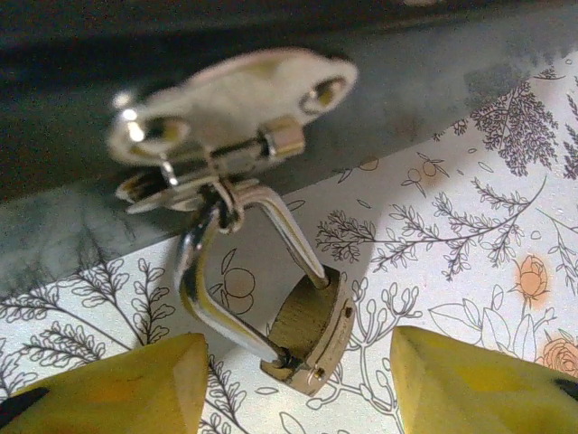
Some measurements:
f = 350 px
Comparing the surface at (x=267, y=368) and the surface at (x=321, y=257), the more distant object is the surface at (x=321, y=257).
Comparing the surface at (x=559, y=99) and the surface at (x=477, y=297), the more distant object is the surface at (x=559, y=99).
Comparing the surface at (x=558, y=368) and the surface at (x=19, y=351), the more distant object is the surface at (x=558, y=368).
